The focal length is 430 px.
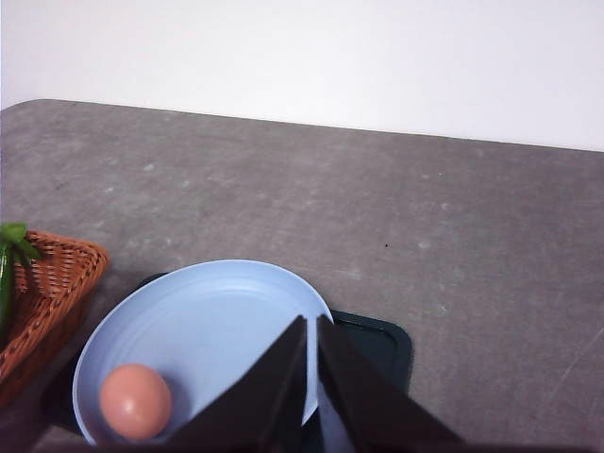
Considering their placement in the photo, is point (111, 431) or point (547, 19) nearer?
point (111, 431)

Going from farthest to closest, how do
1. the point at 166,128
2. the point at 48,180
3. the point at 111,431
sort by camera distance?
the point at 166,128 > the point at 48,180 > the point at 111,431

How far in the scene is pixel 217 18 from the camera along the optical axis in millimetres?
694

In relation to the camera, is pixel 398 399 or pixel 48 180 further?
pixel 48 180

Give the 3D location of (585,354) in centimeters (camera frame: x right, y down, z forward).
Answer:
(22.8, 10.7, 35.5)

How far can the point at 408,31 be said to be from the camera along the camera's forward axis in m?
0.62

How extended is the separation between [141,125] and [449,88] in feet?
1.74

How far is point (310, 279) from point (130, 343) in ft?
0.57

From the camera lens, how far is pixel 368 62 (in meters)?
0.66

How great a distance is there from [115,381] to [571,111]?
25.82 inches

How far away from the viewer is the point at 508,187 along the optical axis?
56.2 centimetres

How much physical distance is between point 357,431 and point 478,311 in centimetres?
36.3

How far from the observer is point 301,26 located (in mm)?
660

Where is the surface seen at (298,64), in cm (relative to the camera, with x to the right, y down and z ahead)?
(-1.9, -26.2, 69.6)

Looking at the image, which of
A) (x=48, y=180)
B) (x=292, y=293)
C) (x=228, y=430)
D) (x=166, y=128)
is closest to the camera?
(x=228, y=430)

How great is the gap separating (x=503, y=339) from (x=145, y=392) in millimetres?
290

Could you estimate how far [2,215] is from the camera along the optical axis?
21.77 inches

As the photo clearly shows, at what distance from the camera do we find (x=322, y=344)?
0.10 m

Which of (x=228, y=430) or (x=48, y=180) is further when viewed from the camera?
(x=48, y=180)

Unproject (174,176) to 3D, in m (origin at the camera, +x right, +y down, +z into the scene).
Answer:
(-0.197, -0.072, 0.618)

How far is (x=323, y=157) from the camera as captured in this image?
650mm

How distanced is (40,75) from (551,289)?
98.2 centimetres

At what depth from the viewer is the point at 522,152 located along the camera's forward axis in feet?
2.08
